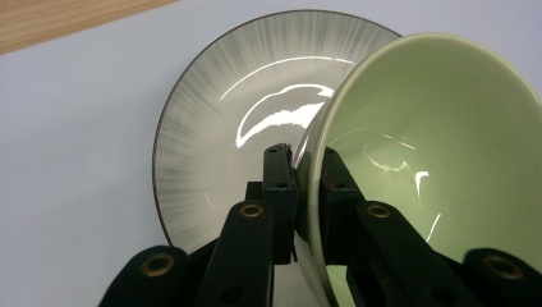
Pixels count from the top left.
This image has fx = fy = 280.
Can you tell me whether the surface at <487, 211> or the grey plate at <211, 128> is closer to the camera?
Should be the surface at <487, 211>.
Any idea how far the grey plate at <211, 128> is from the surface at <487, 211>?
Somewhere around 0.144 m.
the camera and the surface at <26, 44> less than 0.3 m apart? (Y/N)
Y
How far back is the surface at <93, 168> relative to the surface at <421, 56>, as seen by the camera?
0.061 m more distance.
